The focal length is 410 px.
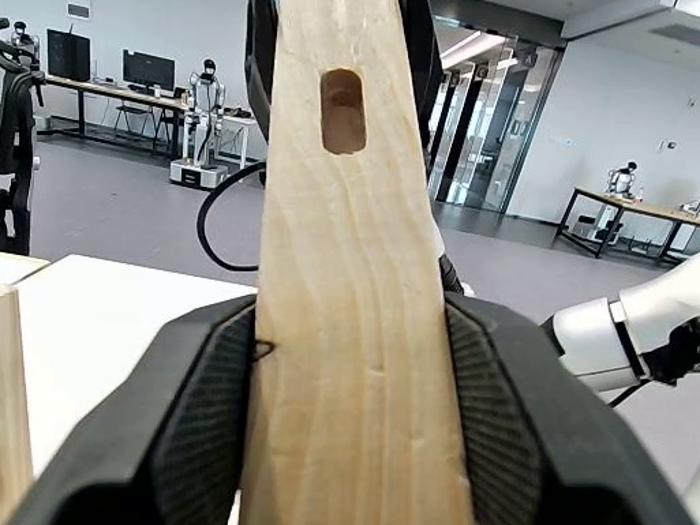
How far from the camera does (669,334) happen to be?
302 mm

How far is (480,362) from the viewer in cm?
6.8

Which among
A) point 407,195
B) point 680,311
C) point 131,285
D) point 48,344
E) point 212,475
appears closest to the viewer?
point 212,475

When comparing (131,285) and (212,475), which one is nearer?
(212,475)

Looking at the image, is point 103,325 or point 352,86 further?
point 103,325

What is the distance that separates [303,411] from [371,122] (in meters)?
0.070

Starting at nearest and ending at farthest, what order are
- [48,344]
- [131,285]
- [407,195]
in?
[407,195]
[48,344]
[131,285]

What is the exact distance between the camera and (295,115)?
10.4 centimetres

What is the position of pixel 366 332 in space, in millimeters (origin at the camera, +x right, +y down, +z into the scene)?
(3, 14, 82)

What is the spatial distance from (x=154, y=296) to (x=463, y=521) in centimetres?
70.1

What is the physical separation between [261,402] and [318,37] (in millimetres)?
96

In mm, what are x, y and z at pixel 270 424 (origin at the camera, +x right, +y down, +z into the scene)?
(-14, 30, 74)

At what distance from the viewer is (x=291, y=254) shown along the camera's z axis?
8.9cm

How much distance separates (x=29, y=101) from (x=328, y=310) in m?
1.726

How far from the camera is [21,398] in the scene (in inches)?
7.56

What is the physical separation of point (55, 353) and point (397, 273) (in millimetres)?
572

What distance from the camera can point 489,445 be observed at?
2.55 inches

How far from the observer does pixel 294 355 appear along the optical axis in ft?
0.261

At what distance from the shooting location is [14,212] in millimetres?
1491

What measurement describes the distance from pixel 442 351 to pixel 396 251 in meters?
0.023

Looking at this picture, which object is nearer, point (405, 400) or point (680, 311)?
point (405, 400)

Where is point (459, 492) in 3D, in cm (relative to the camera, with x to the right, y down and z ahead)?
(1.9, 4.0, 7.0)

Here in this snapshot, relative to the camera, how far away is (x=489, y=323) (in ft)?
0.235
